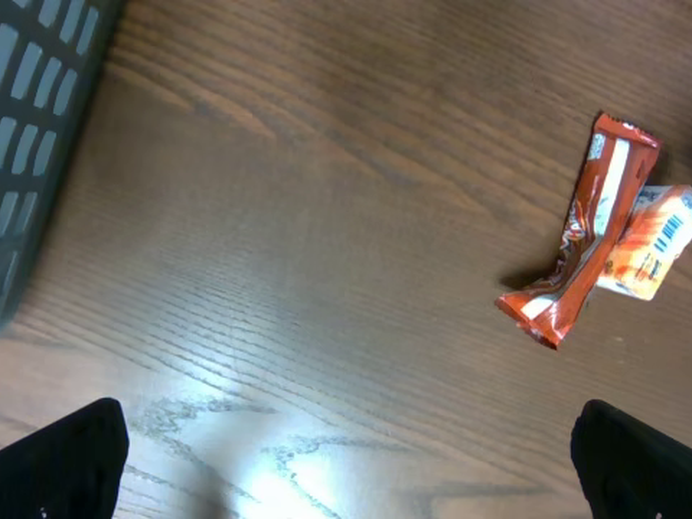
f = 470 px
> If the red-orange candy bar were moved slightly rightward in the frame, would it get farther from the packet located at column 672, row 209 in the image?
no
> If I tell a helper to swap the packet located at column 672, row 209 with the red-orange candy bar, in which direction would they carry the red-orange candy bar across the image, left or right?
right
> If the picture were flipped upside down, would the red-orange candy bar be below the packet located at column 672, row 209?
no
